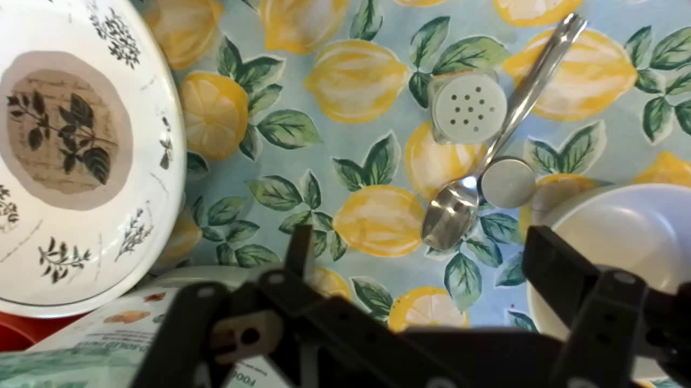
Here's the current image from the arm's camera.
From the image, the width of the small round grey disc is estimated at 44 millimetres.
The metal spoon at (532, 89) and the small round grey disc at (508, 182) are 74 millimetres apart.
